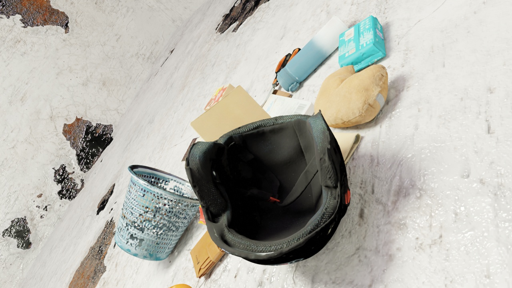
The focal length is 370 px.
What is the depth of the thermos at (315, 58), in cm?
95.0
